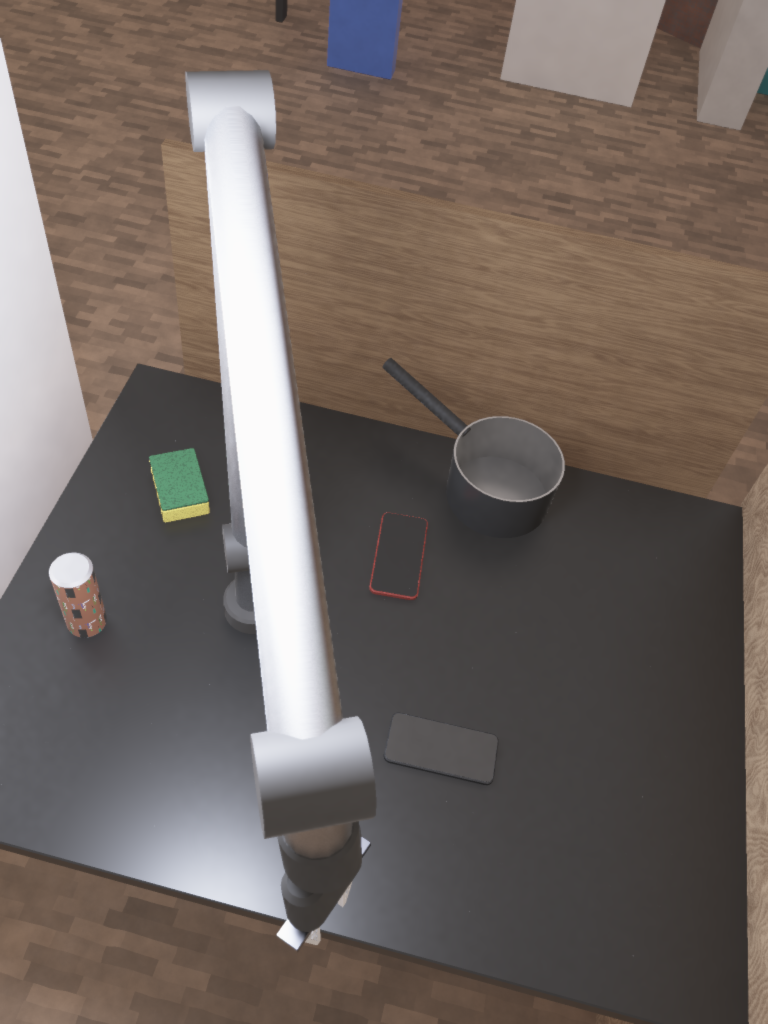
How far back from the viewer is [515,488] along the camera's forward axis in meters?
1.488

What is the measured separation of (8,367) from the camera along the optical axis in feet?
4.622

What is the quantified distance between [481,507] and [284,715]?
0.849 meters

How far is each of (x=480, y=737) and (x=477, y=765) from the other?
0.039 meters

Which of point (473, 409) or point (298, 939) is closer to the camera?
point (298, 939)

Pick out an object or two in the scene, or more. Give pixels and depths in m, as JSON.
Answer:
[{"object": "can", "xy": [78, 594], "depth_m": 1.172}]

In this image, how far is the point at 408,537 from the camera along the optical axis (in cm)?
140.3

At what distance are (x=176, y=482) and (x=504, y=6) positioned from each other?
135.92 inches

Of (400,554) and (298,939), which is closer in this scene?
(298,939)

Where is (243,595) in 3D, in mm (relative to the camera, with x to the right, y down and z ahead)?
(-188, 112, 1241)

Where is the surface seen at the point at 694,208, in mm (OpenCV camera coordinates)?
(1069, -1045, 3193)

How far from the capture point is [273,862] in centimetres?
110.5

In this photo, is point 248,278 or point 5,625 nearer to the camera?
point 248,278

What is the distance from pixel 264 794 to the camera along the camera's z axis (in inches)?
21.31

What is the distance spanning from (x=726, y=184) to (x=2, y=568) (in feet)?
9.345

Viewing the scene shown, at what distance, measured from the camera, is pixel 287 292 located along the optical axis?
1658mm

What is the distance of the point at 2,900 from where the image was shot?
1.658 m

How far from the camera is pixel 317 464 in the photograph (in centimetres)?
148.4
